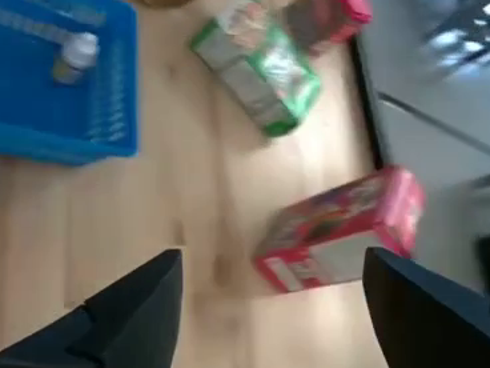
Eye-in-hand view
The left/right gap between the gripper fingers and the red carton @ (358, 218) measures 0.070 metres right.
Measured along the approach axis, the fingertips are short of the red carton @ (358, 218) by 0.184 metres.
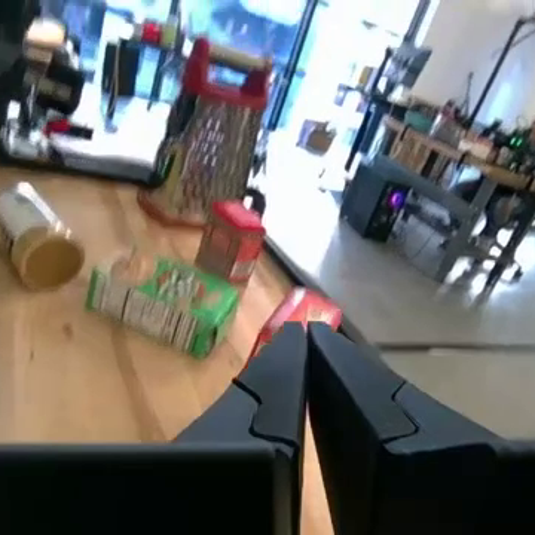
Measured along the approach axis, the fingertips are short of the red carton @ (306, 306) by 0.183 metres.
